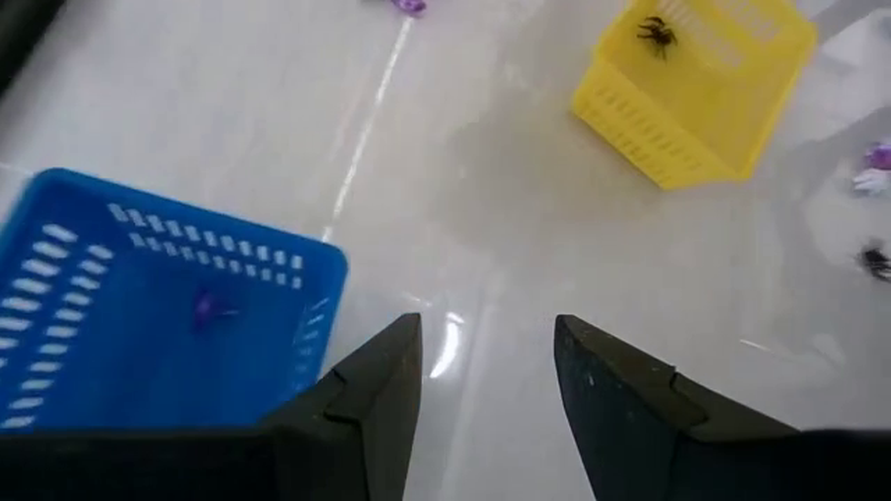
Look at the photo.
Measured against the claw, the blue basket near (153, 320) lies left.
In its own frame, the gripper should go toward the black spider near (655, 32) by 14.0 centimeters right and 9.7 centimeters up.
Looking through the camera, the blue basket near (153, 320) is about 20.2 centimeters away.
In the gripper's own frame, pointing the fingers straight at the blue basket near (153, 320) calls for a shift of 14.4 centimeters left and 4.1 centimeters down.
